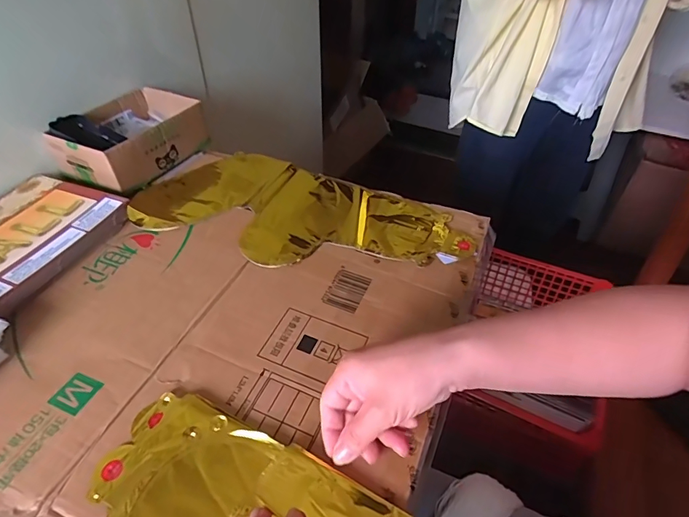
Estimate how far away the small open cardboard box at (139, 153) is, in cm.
63.8
